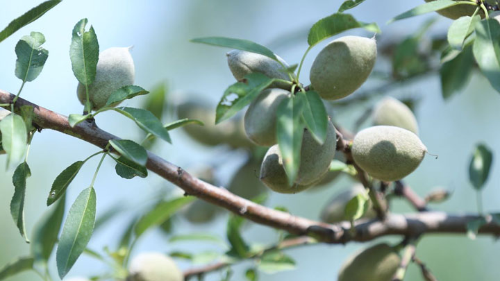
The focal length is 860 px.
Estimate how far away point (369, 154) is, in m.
0.424
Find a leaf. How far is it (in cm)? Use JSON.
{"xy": [76, 230], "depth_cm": 41.4}
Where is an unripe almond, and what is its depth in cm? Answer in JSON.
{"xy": [387, 152], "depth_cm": 41.9}
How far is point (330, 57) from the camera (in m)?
0.406
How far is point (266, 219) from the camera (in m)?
0.478
